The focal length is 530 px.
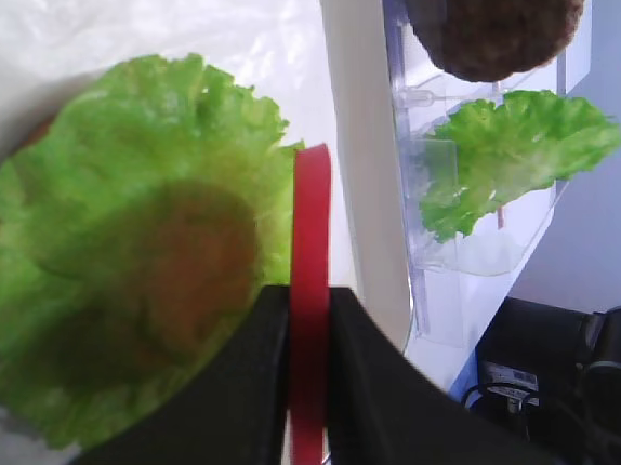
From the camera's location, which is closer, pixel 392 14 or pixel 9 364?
pixel 9 364

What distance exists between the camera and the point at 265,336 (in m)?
0.093

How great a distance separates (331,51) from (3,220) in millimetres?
157

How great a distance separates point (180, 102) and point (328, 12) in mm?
106

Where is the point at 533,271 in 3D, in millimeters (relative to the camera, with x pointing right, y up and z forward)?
(910, -159, 2192)

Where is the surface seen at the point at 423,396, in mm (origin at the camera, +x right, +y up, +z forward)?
(16, -22, 75)

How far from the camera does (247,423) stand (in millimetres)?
67

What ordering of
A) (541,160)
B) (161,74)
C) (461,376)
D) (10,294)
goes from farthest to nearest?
(461,376)
(541,160)
(161,74)
(10,294)

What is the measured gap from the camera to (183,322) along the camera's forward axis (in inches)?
6.32

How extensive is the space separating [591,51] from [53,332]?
1.904 meters

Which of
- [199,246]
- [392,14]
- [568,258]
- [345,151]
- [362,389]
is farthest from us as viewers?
[568,258]

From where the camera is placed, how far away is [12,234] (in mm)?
115

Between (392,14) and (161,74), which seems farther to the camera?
(392,14)

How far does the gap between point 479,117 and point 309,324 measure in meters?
0.228

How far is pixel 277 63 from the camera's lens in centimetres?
20.3

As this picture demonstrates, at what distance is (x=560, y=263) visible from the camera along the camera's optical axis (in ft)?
6.921

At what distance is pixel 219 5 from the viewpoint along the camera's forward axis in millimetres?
176

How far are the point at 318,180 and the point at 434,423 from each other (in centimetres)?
5.5

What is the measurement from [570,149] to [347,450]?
0.266 metres

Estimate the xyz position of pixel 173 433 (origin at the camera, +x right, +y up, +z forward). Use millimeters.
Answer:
(-16, -23, 64)

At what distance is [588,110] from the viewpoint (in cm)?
27.9

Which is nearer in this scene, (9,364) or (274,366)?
(274,366)

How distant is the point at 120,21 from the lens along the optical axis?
14.8 cm
